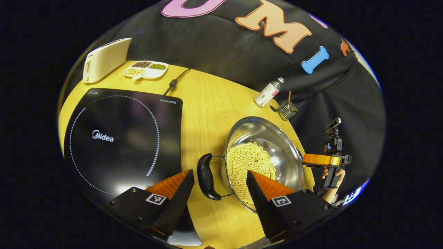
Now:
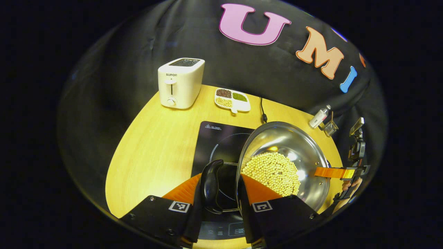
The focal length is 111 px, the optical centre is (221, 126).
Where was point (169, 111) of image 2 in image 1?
[85, 86]
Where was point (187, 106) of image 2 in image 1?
[96, 79]
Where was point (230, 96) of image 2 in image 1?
[146, 66]
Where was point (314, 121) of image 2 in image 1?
[260, 97]
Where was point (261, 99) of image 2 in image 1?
[189, 70]
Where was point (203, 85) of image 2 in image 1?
[127, 61]
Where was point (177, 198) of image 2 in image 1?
on the gripper
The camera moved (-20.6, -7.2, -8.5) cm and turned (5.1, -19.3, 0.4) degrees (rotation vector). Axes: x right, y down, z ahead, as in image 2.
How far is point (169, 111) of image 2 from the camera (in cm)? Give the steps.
Match in image 1: (85, 86)
Lens distortion: too large to triangulate
Depth: about 33.6 cm
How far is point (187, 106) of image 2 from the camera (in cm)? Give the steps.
Match in image 1: (96, 79)
Lens distortion: too large to triangulate
Depth: about 34.8 cm
